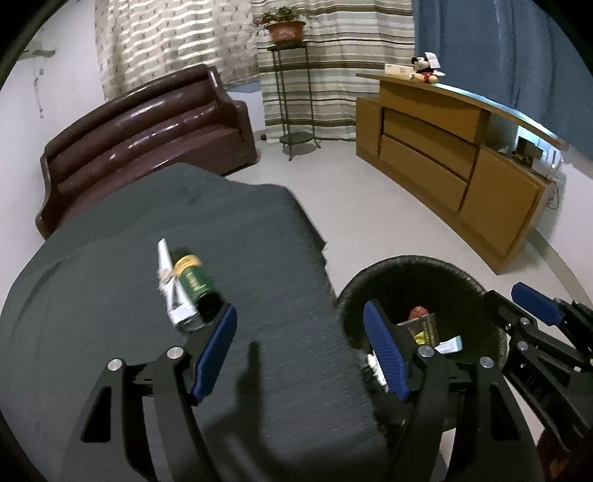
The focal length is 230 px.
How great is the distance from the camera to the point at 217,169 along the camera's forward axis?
1.521 metres

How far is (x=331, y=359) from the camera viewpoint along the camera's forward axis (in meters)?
0.127

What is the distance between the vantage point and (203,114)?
1531 mm

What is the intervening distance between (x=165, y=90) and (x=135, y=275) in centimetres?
203.2

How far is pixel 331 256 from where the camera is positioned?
0.965 metres

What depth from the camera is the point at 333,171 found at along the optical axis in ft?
4.868

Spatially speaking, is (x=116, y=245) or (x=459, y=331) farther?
(x=459, y=331)

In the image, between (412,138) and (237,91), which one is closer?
(412,138)

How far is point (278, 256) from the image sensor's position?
0.189 metres

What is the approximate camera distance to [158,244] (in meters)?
0.217

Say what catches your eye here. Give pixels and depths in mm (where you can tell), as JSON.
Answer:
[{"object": "crumpled white paper wrapper", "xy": [171, 293], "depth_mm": 154}, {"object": "wooden sideboard", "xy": [445, 159], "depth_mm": 847}, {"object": "brown leather sofa", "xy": [148, 122], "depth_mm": 1369}, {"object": "dark grey woven tablecloth", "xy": [111, 297], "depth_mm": 169}, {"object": "yellow band", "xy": [187, 263]}]

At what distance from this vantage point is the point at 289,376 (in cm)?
12.2

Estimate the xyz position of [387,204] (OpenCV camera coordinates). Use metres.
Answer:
(0.480, -0.253, 1.176)

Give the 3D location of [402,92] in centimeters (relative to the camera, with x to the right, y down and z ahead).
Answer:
(51.2, -79.3, 85.5)

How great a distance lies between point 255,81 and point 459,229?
2.012m

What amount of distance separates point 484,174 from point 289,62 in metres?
1.629

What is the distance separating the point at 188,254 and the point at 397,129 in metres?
1.294
